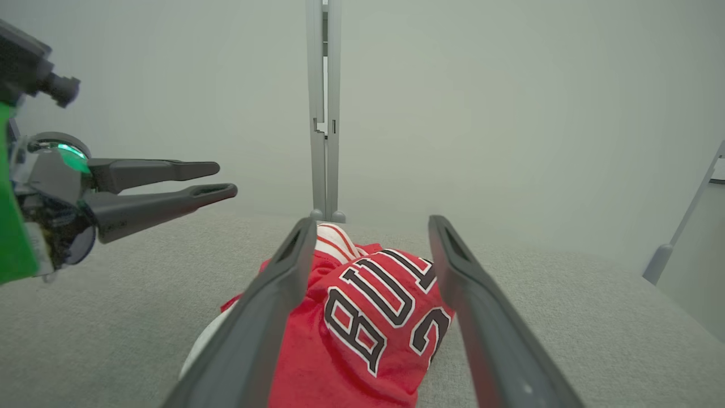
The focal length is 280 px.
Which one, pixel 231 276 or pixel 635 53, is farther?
pixel 635 53

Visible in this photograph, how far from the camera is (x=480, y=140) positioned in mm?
705

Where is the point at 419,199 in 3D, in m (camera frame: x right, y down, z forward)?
(0.163, -0.010, 0.790)

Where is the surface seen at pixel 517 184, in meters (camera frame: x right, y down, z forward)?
(0.413, -0.050, 0.736)

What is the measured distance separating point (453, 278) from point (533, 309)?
1.001 feet

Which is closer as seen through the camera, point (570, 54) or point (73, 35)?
point (570, 54)

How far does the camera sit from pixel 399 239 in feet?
1.463

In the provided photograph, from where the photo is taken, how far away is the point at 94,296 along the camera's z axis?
296 millimetres

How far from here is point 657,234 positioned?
73.3 cm

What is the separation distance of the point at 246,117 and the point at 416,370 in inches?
29.19

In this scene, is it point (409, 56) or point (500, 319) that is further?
point (409, 56)

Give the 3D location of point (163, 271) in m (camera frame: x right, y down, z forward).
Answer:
(-0.244, 0.084, 0.340)

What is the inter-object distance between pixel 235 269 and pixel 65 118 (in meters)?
0.968

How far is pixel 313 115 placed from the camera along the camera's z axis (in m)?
0.736

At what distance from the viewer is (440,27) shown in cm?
62.3

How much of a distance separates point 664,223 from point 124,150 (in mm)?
1566

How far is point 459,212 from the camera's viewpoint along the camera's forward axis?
2.585 ft

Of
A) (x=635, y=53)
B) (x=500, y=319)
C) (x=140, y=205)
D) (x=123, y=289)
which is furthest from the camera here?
(x=635, y=53)

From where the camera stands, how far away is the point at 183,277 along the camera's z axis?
331 millimetres

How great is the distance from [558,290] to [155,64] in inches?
39.93

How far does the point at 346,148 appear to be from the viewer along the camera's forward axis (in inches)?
29.90

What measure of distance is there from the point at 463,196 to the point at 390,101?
0.321m

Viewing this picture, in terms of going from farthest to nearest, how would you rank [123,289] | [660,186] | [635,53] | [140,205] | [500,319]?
[660,186] → [635,53] → [123,289] → [140,205] → [500,319]
